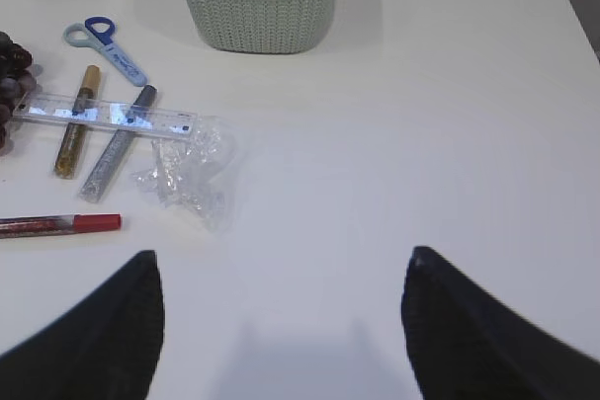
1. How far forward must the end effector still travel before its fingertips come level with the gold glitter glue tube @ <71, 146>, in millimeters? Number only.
292
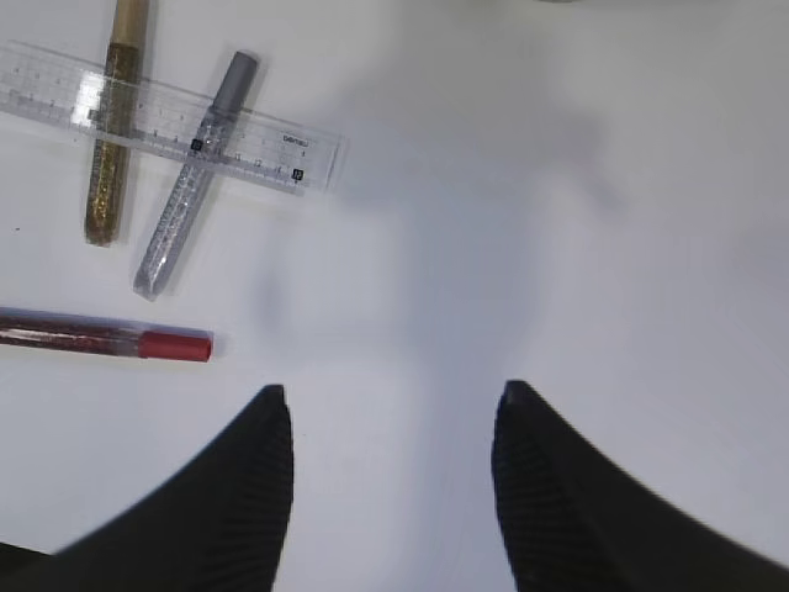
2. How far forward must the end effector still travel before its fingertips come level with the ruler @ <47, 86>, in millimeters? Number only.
218
